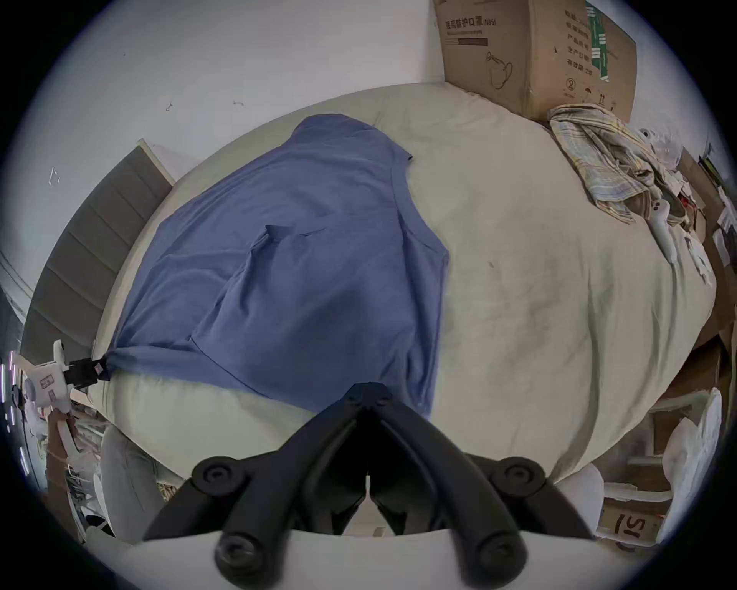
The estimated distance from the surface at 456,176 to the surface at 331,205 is 160 mm.
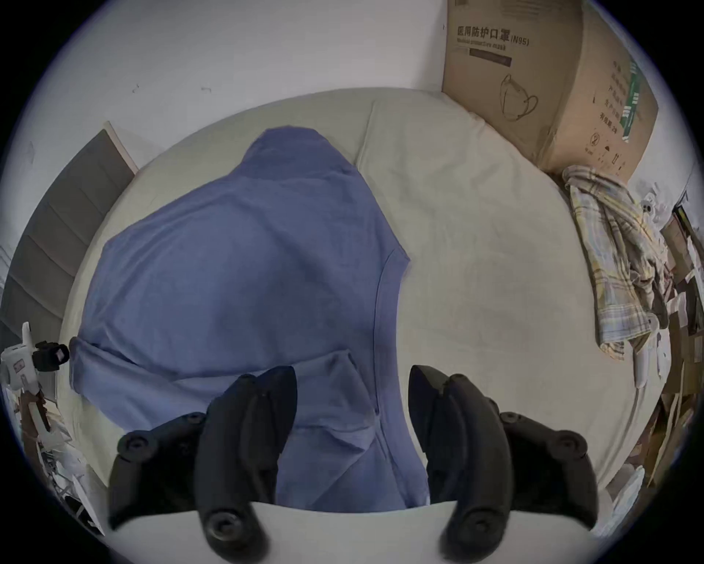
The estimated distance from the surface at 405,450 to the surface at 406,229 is 200 mm.
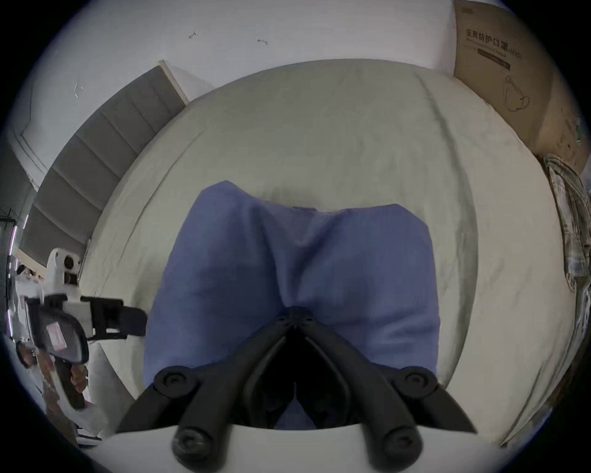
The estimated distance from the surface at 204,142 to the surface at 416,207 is 374 mm.
